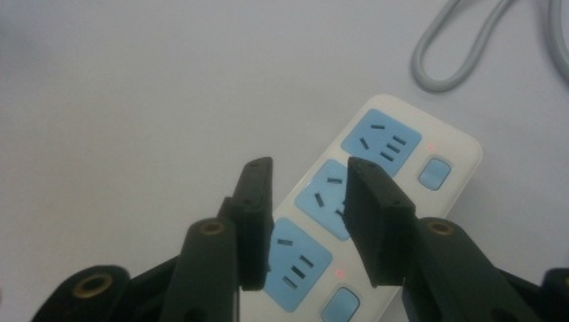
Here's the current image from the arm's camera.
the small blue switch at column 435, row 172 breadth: 11 mm
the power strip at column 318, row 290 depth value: 136 mm
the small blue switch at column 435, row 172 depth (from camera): 153 mm
